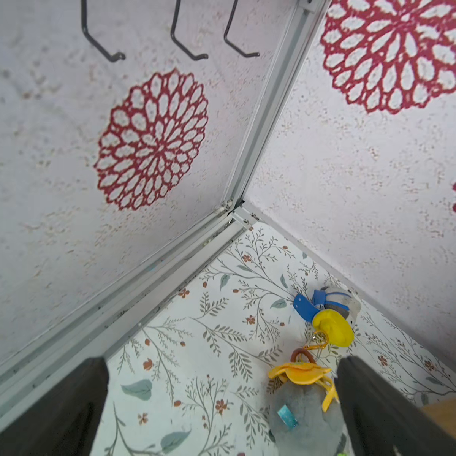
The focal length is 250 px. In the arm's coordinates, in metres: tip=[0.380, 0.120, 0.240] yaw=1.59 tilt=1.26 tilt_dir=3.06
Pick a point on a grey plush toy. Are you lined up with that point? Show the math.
Grey plush toy: pixel (316, 437)
Spot straight below the gripper: (158, 446)
Gap right in the picture: about 0.139 m
Gap up in the picture: about 0.004 m
Picture right, in the arm's axes = (cos(yaw), sin(yaw)) = (cos(1.59), sin(1.59)) = (-0.019, 1.000)
Picture up, in the arm's axes = (-sin(yaw), cos(yaw)) = (-1.000, -0.019)
Move = gap right * picture right + gap up * picture up = 0.139 * (-0.019, 1.000) + 0.004 * (-1.000, -0.019) = (-0.007, 0.139) m
Goal = tip + move = (0.380, 0.120) + (-0.007, 0.139) = (0.373, 0.259) m
Distance to move = sqrt((-0.007)^2 + 0.139^2) = 0.139 m
Lined up (within 0.02 m)? 0.139 >= 0.02, so no
